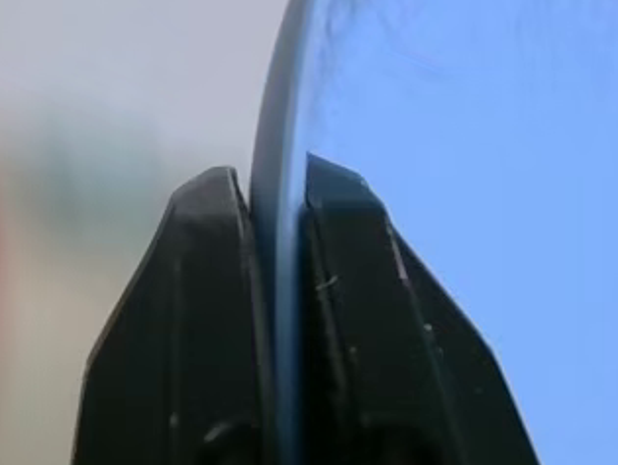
In this image, which is closer: the blue plate located at (542, 206) or the spot at (318, 263)? Return JSON. -> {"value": "spot at (318, 263)"}
The spot at (462, 175) and the blue plate located at (542, 206): distance, in cm? Return JSON. -> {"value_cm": 2.2}
What is the distance between the spot at (259, 403) and the spot at (361, 208), measured point to point, in cm? Return JSON. -> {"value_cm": 2.3}
The spot at (179, 242) from the spot at (373, 238), distance, in cm? Return JSON. -> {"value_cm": 1.8}
What's the distance from my viewpoint to the spot at (338, 212), in cm? Return JSON. -> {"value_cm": 7.8}
